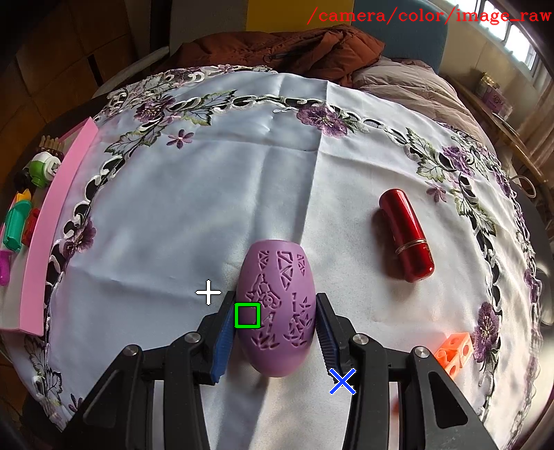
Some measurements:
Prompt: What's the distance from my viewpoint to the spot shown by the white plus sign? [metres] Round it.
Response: 0.12

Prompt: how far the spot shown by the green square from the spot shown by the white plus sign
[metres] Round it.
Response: 0.04

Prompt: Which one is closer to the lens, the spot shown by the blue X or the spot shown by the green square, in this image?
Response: spot shown by the blue X

